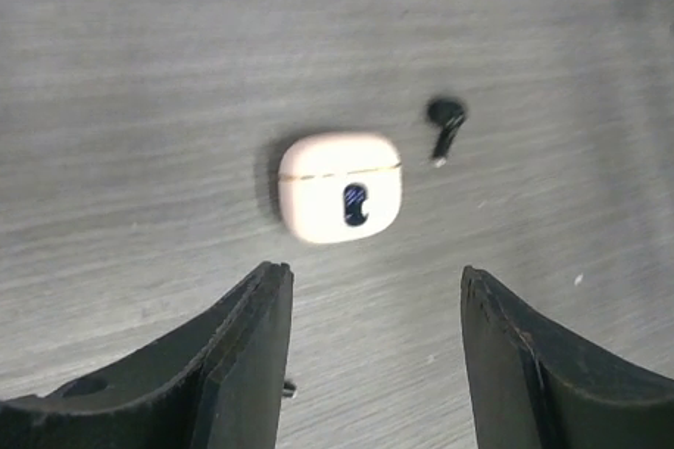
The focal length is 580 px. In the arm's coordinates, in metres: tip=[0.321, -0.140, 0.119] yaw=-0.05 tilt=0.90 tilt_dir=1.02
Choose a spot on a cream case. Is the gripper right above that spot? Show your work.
Cream case: pixel (340, 187)
Spot straight below the gripper: (246, 222)
Offset right in the picture ≈ 0.031 m
Offset up in the picture ≈ 0.015 m
Picture right, in the arm's axes = (cos(yaw), sin(yaw)) = (cos(-0.05), sin(-0.05)) = (0.999, -0.050)
Picture up, in the arm's axes = (-sin(yaw), cos(yaw)) = (0.050, 0.999)
Move = offset right × picture right + offset up × picture up = 0.031 × (0.999, -0.050) + 0.015 × (0.050, 0.999) = (0.032, 0.013) m
New position = tip + move = (0.321, -0.140) + (0.032, 0.013) = (0.353, -0.127) m
Length of the move = √(0.032² + 0.013²) = 0.035 m
Lined up (within 0.02 m)? 0.035 ≥ 0.02, so no
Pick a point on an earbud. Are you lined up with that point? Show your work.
Earbud: pixel (445, 119)
Spot straight below the gripper: (246, 222)
Offset right in the picture ≈ 0.093 m
Offset up in the picture ≈ 0.043 m
Picture right, in the arm's axes = (cos(yaw), sin(yaw)) = (cos(-0.05), sin(-0.05)) = (0.999, -0.050)
Picture up, in the arm's axes = (-sin(yaw), cos(yaw)) = (0.050, 0.999)
Move = offset right × picture right + offset up × picture up = 0.093 × (0.999, -0.050) + 0.043 × (0.050, 0.999) = (0.095, 0.038) m
New position = tip + move = (0.321, -0.140) + (0.095, 0.038) = (0.416, -0.102) m
Length of the move = √(0.095² + 0.038²) = 0.102 m
Lined up (within 0.02 m)? 0.102 ≥ 0.02, so no
